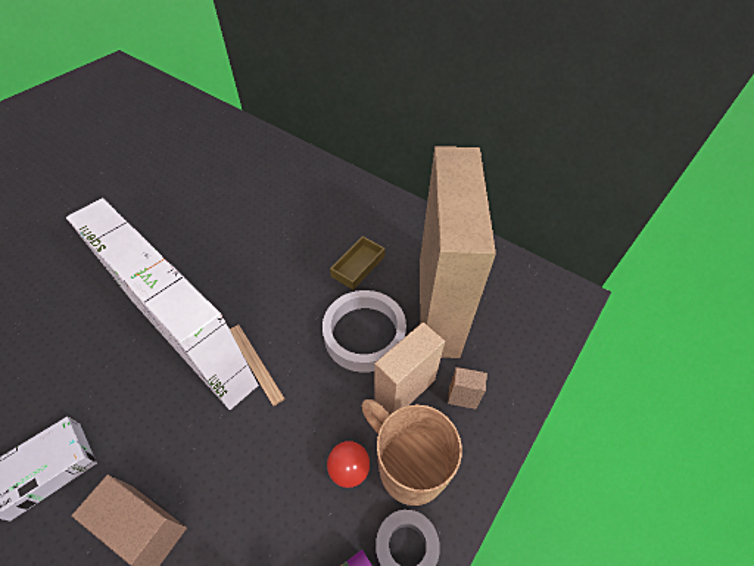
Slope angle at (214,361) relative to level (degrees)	90
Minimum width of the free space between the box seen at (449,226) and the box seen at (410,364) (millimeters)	11
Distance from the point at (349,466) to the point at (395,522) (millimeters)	61
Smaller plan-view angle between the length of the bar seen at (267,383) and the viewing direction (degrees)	36
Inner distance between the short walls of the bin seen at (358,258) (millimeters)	65
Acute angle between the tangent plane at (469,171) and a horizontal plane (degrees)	0
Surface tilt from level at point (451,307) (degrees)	90
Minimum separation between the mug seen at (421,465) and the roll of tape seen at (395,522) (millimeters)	6
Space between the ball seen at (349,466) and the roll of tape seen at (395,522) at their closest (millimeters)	37
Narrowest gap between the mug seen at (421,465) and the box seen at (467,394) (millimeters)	42
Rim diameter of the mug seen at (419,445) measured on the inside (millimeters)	68
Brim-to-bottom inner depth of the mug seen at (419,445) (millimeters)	68
